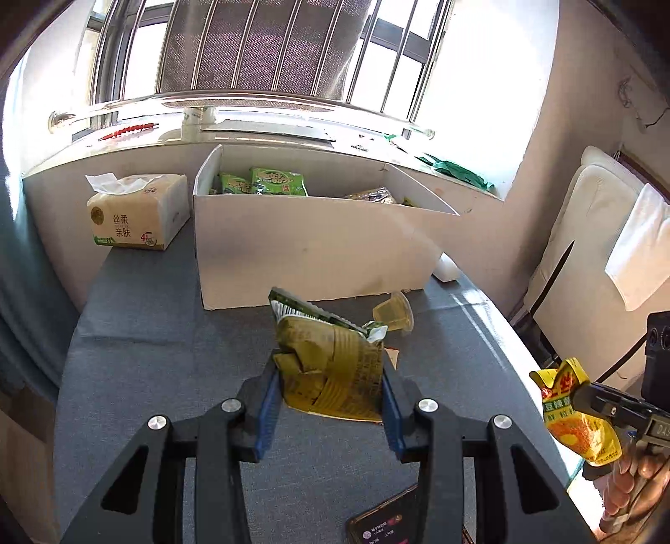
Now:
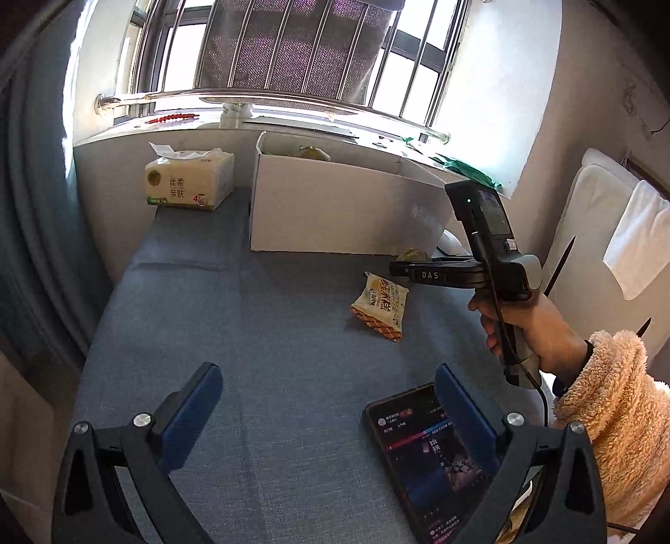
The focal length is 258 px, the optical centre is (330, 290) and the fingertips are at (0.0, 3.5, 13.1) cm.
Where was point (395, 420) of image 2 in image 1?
[381, 530]
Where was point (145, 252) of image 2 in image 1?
[89, 320]
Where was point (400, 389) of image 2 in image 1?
[387, 491]
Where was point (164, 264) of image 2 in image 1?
[108, 338]
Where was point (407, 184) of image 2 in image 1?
[383, 211]
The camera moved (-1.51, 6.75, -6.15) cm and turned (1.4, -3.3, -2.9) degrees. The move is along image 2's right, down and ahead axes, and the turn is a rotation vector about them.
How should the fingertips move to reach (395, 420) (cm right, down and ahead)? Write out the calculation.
Match in image 1: (381, 530)
Lens distortion: too large to triangulate
Depth ~ 16.7 cm
Right of the camera ~ 4.7 cm
Down from the camera ~ 9.5 cm
From the fingertips = (right, down, depth) - fingertips = (4.7, 9.5, 16.7) - (0.0, 3.5, 13.1) = (4.7, 6.0, 3.6) cm
Between the fingers? no
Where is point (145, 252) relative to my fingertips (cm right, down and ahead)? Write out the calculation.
Match in image 1: (89, 320)
Lens distortion: too large to triangulate
Depth ~ 25.4 cm
Right of the camera ~ -22.6 cm
Down from the camera ~ -4.6 cm
From the fingertips = (right, down, depth) - fingertips = (-22.6, -4.6, 25.4) - (0.0, 3.5, 13.1) = (-22.6, -8.1, 12.3) cm
Between the fingers? no
